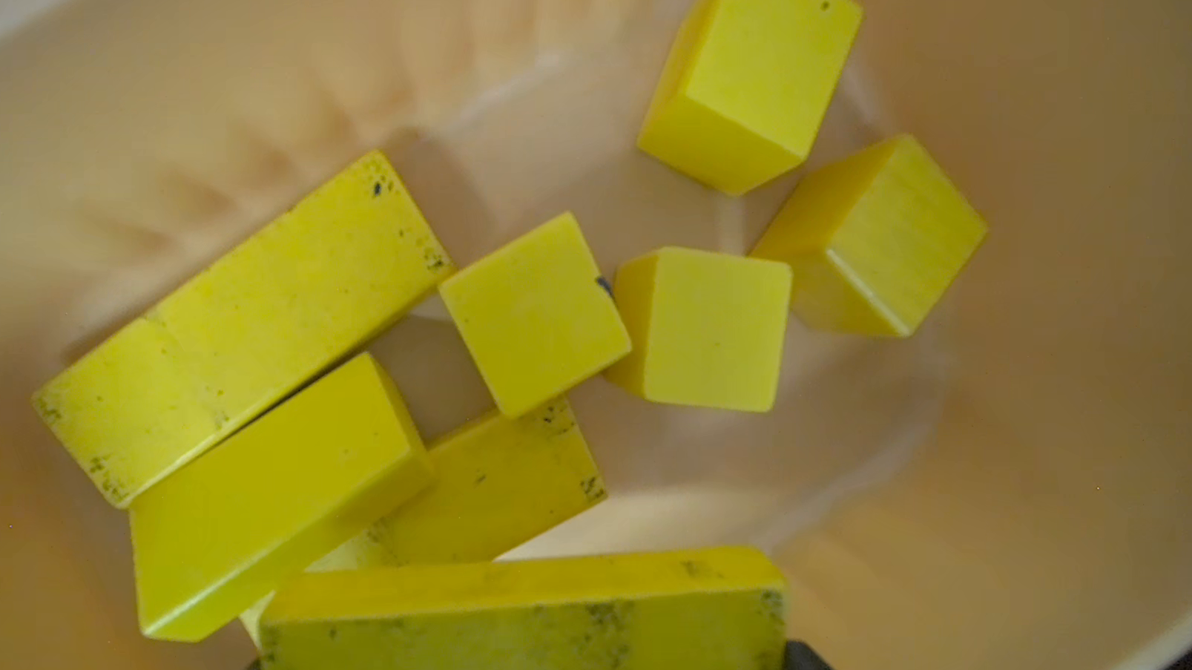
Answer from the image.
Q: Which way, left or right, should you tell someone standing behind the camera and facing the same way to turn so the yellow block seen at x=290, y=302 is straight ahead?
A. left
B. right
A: A
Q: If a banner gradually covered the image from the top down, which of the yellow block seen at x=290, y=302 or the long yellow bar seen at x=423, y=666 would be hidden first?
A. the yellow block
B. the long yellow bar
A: A
